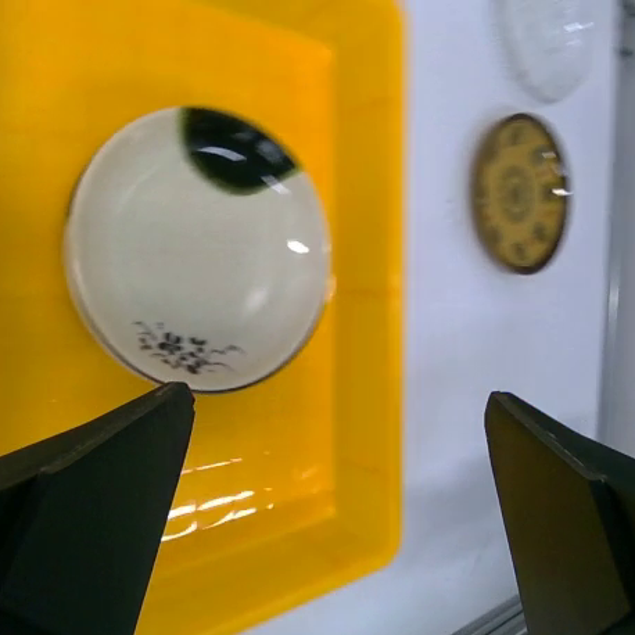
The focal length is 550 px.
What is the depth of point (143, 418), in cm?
11.9
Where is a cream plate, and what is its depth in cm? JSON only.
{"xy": [198, 241], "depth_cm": 30.2}
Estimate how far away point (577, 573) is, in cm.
8.7
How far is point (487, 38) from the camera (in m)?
0.486
